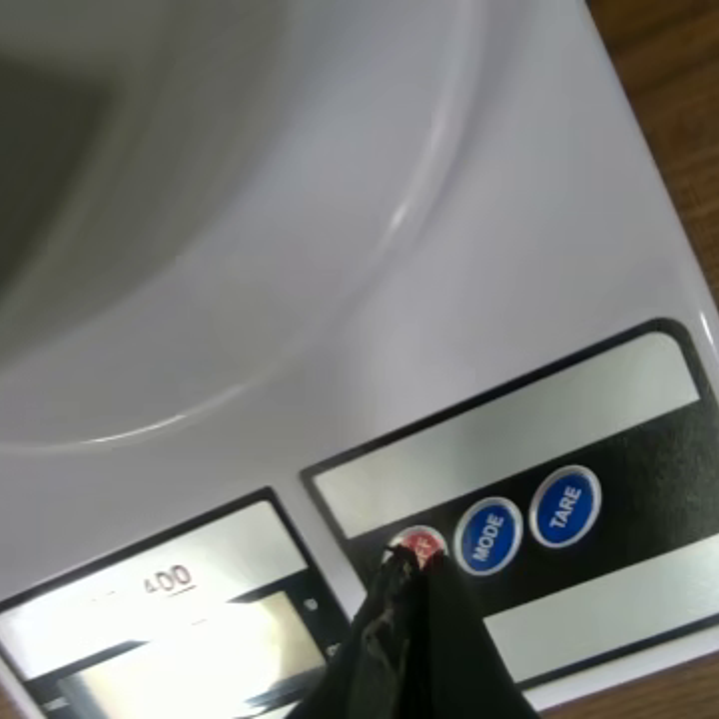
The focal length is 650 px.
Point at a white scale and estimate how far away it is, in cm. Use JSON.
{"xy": [468, 398], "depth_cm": 10.7}
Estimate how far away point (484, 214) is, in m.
0.10
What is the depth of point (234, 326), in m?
0.10
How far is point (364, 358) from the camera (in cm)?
10.7
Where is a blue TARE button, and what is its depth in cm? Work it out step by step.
Pixel: (562, 510)
Endpoints: (532, 506), (600, 506)
Span in pixels = 600 − 532 = 68 px
Real span ≈ 1.1 cm
Depth = focal length × real span / span in pixels = 650 × 1.1 / 68 = 10.5 cm
